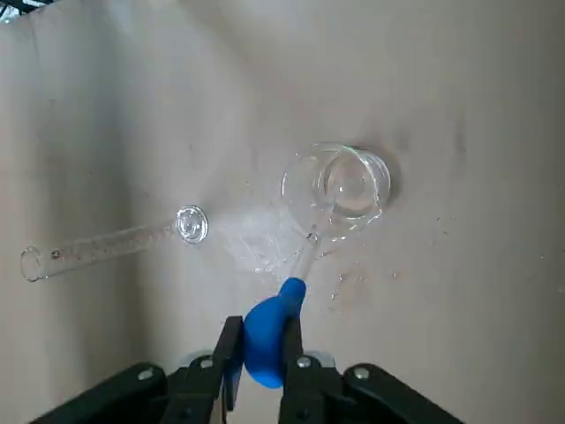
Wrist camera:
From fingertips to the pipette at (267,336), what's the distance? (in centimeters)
1.8
